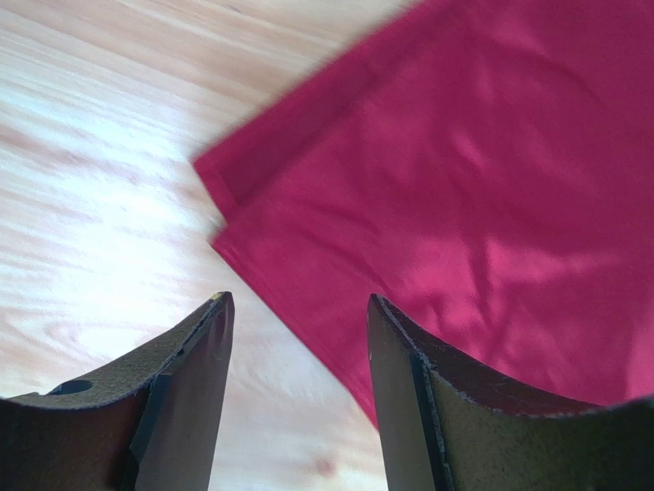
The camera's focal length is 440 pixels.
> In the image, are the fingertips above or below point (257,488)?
Above
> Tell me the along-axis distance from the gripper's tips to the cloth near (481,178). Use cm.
Approx. 10.1 cm
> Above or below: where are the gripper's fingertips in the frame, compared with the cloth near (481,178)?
Below
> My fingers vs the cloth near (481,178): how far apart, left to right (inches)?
3.8 in right
